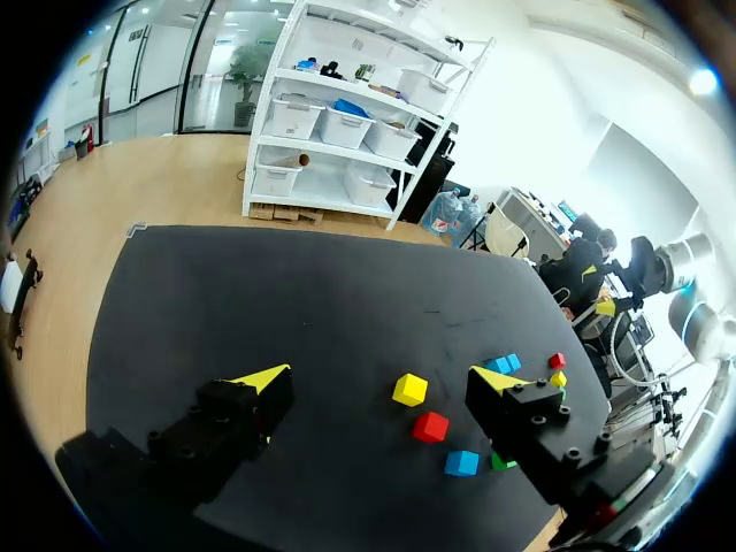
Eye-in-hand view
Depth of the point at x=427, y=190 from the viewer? About 182 centimetres from the camera.
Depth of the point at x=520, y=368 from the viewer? About 41 centimetres from the camera.
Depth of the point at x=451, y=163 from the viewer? About 165 centimetres from the camera.
